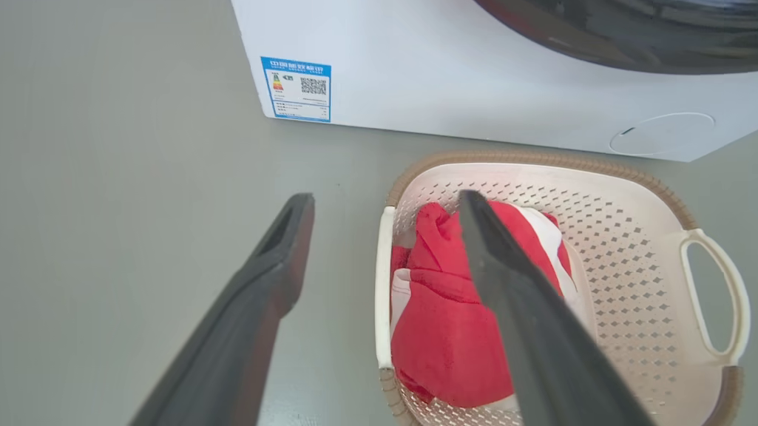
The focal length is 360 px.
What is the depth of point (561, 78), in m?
0.348
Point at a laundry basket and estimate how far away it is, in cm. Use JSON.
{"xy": [621, 248], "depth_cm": 38.3}
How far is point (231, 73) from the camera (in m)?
0.521
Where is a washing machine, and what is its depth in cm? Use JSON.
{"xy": [401, 42], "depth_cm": 33.1}
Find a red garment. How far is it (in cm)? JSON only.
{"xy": [437, 330], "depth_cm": 34.3}
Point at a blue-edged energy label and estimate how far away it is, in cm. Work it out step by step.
Pixel: (296, 89)
Opposite edges: (267, 86), (331, 93)
Span in the image = sqrt((331 - 267)**2 + (93 - 86)**2) = 64 px
True span ~ 7.5 cm
Depth = focal length * true span / span in the image = 360 * 7.5 / 64 = 42.2 cm
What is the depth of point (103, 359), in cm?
35.7
